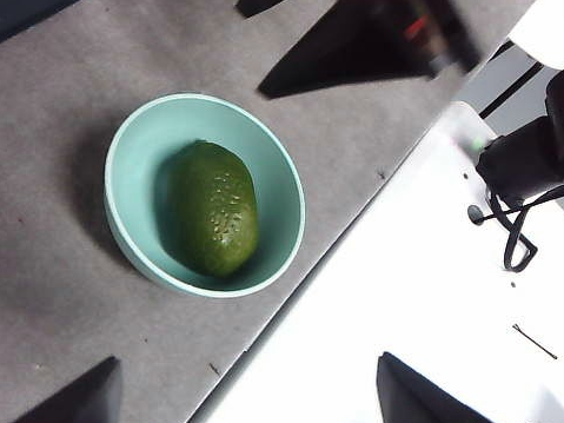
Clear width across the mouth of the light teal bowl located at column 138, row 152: 11.7 cm
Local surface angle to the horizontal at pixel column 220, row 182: 12°
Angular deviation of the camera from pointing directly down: 37°
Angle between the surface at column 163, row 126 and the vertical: 16°
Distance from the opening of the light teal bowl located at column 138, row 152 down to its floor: 5.5 cm
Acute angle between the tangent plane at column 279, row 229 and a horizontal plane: 66°
